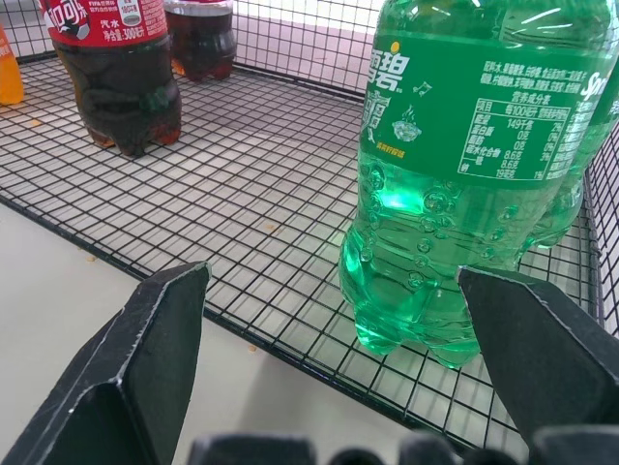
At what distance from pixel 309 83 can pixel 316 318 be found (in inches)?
12.52

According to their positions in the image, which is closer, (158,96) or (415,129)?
(415,129)

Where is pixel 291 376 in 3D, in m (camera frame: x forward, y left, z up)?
(0.148, 0.005, -0.056)

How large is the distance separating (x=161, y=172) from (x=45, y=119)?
0.129 metres

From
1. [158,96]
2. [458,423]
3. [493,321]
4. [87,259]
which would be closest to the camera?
[493,321]

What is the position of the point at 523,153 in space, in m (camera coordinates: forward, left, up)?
(0.090, -0.052, 0.019)

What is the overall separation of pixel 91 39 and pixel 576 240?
0.311 m

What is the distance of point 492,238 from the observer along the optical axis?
0.107 metres

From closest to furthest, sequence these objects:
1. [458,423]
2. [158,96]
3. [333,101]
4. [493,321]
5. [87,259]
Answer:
1. [493,321]
2. [458,423]
3. [87,259]
4. [158,96]
5. [333,101]

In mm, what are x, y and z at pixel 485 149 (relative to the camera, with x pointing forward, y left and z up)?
(91, -43, 20)

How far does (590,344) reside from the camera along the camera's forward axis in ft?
0.210

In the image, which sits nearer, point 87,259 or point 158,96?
point 87,259

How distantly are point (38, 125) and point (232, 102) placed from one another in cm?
16.1

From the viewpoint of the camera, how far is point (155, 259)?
0.193m

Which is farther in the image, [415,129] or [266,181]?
[266,181]

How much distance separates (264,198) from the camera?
246 mm

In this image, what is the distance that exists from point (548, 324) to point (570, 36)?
0.198 feet

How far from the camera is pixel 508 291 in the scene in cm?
8.2

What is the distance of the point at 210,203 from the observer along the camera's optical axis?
0.236 meters

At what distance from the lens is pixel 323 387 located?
14.5 centimetres

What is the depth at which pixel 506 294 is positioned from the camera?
3.24 inches

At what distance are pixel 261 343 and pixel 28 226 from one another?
0.147 meters

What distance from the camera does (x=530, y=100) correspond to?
0.084 meters
